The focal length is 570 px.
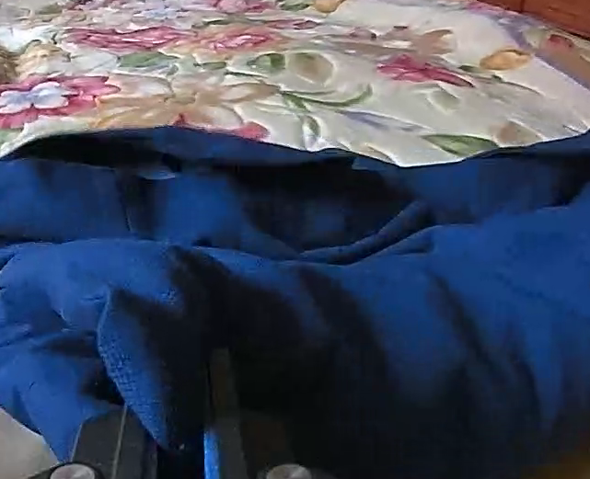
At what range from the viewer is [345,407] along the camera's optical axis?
0.473 ft

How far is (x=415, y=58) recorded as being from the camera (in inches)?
32.94

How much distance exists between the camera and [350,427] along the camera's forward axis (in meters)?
0.144

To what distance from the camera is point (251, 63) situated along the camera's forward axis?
75.3 centimetres

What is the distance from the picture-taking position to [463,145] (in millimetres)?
567

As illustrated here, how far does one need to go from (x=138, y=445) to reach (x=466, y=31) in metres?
0.967

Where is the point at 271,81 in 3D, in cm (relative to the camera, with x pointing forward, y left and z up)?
(68.8, 2.6, 19.6)

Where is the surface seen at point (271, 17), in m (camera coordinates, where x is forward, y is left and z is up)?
(1.078, 0.036, 0.445)

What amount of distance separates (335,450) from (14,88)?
65.1 centimetres

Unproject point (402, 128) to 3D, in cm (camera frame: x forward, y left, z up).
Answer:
(59.4, -11.8, 11.7)

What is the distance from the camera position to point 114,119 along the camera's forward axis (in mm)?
544

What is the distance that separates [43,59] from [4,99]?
179 millimetres

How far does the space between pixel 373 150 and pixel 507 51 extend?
0.470m

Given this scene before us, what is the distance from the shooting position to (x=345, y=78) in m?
0.720

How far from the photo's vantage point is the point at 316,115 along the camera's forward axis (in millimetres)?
601

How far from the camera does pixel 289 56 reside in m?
0.794
